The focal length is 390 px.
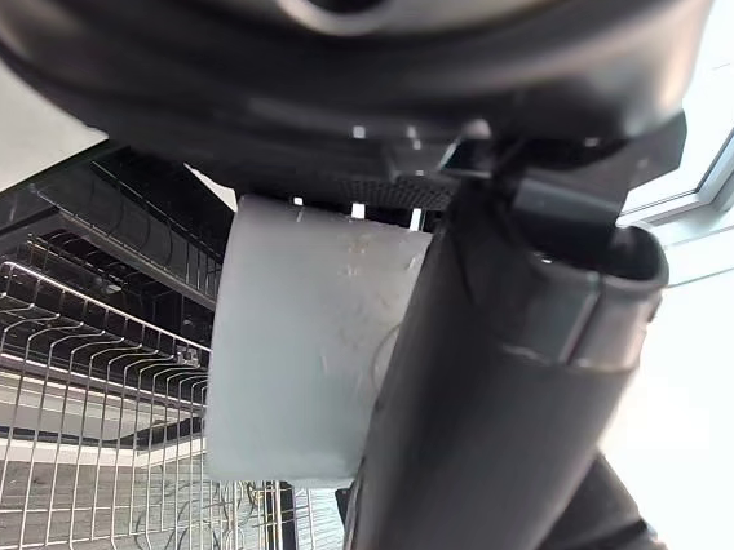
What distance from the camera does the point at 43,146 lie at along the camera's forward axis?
18.7 centimetres

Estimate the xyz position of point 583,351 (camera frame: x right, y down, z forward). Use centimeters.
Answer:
(2.8, 1.0, 4.8)

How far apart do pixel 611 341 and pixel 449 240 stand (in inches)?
1.05

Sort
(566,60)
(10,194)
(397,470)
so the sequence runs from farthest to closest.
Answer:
1. (10,194)
2. (397,470)
3. (566,60)

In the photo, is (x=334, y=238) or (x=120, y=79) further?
(x=334, y=238)

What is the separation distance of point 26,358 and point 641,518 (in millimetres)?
469

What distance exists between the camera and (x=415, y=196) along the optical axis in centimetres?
8.6

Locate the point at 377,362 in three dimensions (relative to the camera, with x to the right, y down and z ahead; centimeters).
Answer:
(0.3, 2.2, 9.9)

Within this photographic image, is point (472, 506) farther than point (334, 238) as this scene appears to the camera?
No

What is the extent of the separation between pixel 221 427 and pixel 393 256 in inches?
2.39

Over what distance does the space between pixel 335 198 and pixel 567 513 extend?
0.298ft

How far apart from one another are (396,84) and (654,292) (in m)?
0.042

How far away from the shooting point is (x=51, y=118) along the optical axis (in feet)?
0.567

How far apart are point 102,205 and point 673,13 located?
10.73 inches

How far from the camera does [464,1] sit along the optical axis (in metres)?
0.041

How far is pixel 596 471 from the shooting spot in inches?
3.45

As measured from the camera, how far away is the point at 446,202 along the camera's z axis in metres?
0.086

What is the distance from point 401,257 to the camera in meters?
0.103

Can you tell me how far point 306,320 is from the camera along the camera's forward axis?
10.1cm

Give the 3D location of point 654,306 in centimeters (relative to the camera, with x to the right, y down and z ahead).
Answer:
(3.8, 0.4, 4.9)

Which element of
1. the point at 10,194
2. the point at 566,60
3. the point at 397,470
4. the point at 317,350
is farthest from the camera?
the point at 10,194

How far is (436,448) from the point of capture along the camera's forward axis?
0.206 feet
